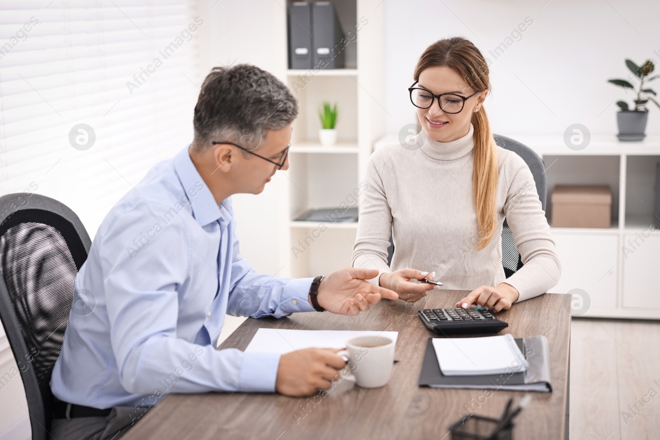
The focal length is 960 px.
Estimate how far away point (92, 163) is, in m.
3.467
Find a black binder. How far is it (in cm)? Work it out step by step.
Pixel: (494, 380)
Endpoints: (419, 377), (548, 367)
Size in the image = √((548 − 419)² + (377 − 367)²) = 129 px
True size ≈ 26.1 cm
Distance from the camera = focal length × true size ÷ size in the image = 960 × 26.1 ÷ 129 = 194.2 cm
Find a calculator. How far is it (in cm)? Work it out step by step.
Pixel: (460, 321)
Endpoints: (419, 318), (508, 324)
Size in the image = √((508 − 419)² + (324 − 318)²) = 89 px
True size ≈ 20.3 cm
Distance from the camera = focal length × true size ÷ size in the image = 960 × 20.3 ÷ 89 = 219.0 cm
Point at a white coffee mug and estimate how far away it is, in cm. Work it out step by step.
Pixel: (369, 359)
Endpoints: (364, 336), (378, 387)
Size in the image = √((378 − 364)² + (387 − 336)²) = 53 px
True size ≈ 10.4 cm
Distance from the camera = focal length × true size ÷ size in the image = 960 × 10.4 ÷ 53 = 188.4 cm
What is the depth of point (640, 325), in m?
4.176
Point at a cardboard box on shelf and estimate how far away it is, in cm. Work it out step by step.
Pixel: (581, 205)
Endpoints: (552, 206), (611, 205)
Size in the image = √((611 − 552)² + (206 − 205)²) = 59 px
True size ≈ 25.6 cm
Distance from the camera = focal length × true size ÷ size in the image = 960 × 25.6 ÷ 59 = 416.5 cm
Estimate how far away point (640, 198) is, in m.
4.436
